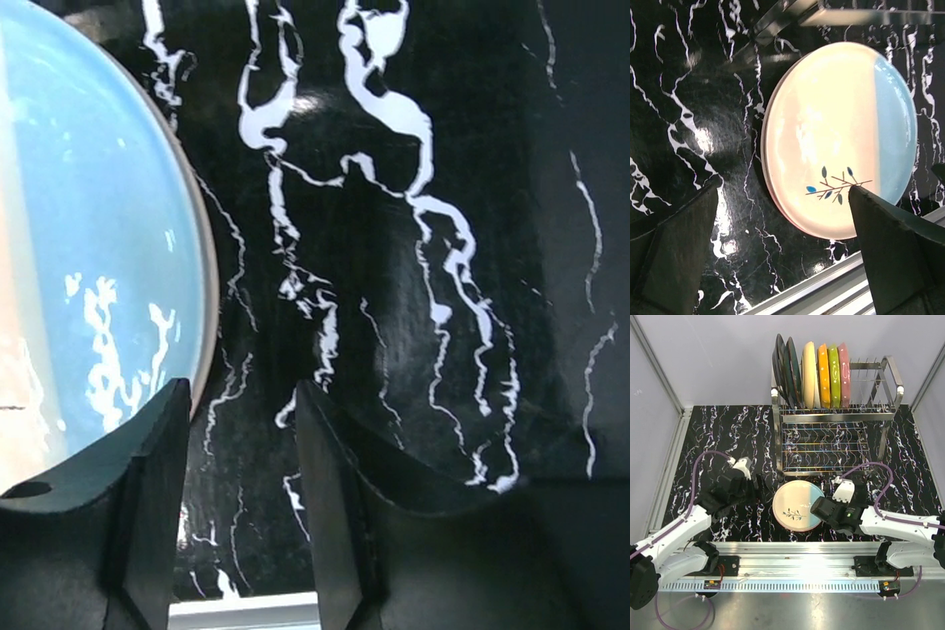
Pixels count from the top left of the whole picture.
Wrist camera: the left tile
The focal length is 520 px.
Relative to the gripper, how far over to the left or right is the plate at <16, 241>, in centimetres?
left 8 cm
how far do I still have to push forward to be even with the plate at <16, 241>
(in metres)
0.06 m
